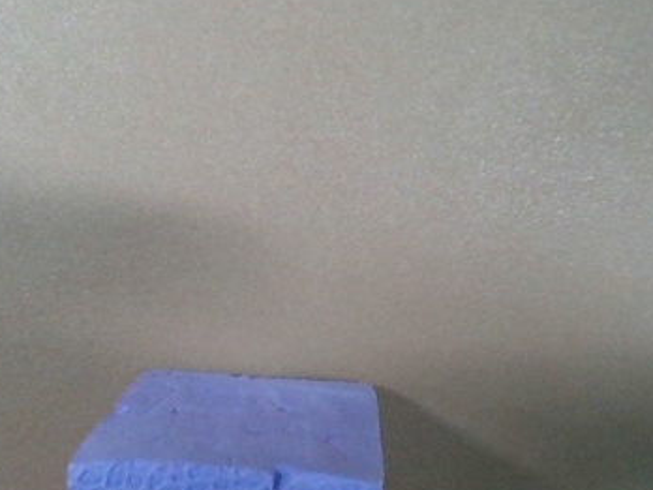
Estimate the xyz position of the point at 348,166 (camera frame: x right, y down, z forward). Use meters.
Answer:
(0.005, -0.019, 0.183)

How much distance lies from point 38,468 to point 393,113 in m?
0.130

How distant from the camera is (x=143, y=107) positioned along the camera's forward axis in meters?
0.180

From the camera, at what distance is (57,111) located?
179mm

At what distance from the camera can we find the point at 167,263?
0.183 m

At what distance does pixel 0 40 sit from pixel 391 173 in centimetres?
10.2

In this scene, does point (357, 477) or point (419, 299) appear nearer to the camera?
point (357, 477)

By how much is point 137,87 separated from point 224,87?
2.1 cm

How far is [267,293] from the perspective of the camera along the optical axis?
0.184 meters

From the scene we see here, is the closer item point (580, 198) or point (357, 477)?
point (357, 477)

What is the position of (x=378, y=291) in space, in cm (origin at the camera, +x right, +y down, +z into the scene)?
(1.3, 1.2, 18.5)

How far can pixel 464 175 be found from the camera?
0.185 meters

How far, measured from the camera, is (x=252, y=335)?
185mm

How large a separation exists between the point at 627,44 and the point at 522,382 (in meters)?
0.087

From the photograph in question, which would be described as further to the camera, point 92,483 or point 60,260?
point 60,260

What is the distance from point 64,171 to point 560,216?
0.409 feet

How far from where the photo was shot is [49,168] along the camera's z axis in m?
0.180

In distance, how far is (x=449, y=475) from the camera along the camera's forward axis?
0.189m

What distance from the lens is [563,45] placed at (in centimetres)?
18.4

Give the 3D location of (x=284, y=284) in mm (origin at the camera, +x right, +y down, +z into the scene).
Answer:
(-11, 10, 184)

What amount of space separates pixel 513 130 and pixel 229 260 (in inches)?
3.04
